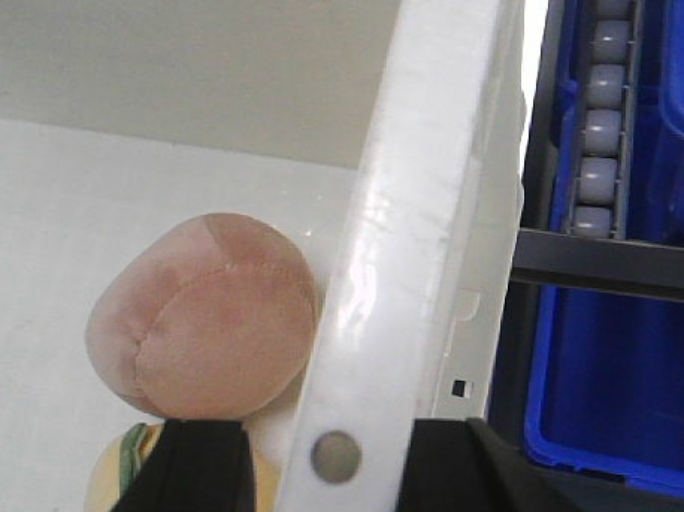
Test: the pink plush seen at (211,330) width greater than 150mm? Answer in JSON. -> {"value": false}
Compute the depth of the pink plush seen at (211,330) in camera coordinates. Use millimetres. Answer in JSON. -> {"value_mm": 278}
